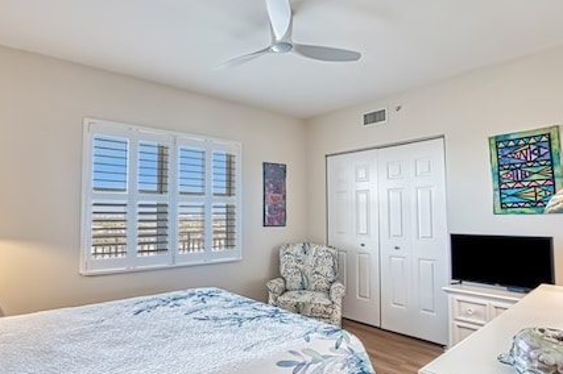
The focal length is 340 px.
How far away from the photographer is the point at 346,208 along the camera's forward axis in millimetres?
4377

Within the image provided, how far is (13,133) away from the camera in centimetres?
258

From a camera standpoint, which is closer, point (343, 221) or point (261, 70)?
point (261, 70)

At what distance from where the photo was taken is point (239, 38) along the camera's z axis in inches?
105

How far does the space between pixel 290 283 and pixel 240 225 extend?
0.93 metres

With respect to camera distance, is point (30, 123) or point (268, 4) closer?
point (268, 4)

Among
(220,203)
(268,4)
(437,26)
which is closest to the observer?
(268,4)

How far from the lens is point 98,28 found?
2435mm

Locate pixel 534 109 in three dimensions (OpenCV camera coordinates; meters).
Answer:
(2.10, -0.63, 3.10)

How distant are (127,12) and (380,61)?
210 cm

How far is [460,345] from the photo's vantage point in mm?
1219

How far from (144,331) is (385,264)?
117 inches

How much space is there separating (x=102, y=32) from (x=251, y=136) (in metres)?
2.04

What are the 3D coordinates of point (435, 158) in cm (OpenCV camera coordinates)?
(155, -27, 365)

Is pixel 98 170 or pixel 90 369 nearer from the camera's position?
pixel 90 369

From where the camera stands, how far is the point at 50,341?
1481 millimetres

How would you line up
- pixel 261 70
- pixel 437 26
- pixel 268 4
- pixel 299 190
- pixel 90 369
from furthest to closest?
pixel 299 190 > pixel 261 70 > pixel 437 26 > pixel 268 4 > pixel 90 369

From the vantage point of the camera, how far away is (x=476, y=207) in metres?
3.33

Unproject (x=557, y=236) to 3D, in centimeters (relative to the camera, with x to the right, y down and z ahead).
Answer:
(218, 41, 290)

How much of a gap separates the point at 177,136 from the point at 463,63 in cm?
279

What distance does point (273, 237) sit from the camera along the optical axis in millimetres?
4320

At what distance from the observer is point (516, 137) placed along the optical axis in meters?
3.15

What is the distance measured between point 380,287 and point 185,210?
2414 mm
